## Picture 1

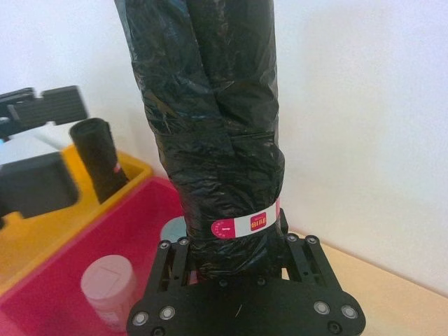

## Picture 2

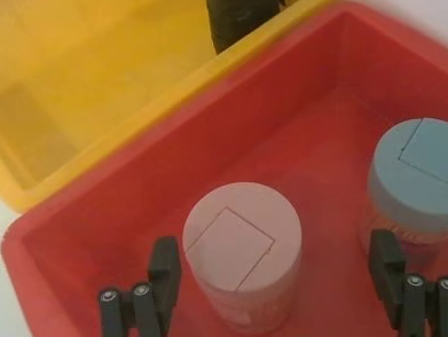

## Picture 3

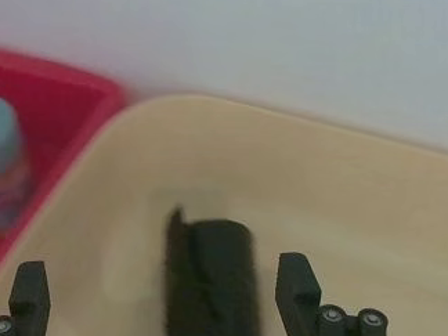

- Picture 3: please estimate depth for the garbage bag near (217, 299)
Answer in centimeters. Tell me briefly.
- Roughly 27.1 cm.
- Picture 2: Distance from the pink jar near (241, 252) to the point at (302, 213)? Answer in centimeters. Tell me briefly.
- Best guess: 10.0 cm.
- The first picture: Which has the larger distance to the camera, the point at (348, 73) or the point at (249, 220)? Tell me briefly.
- Farther: the point at (348, 73)
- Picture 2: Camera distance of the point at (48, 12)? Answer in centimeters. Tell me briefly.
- 34.3 cm, roughly.
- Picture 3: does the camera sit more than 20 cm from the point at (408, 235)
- Yes
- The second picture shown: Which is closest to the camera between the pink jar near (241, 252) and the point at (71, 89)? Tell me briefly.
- Closer: the pink jar near (241, 252)
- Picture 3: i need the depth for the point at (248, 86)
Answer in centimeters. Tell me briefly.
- Around 31.1 cm.
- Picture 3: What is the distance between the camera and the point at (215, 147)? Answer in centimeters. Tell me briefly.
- I'd say 32.5 cm.
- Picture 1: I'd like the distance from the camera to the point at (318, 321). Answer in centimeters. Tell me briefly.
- It's 9.7 cm away.
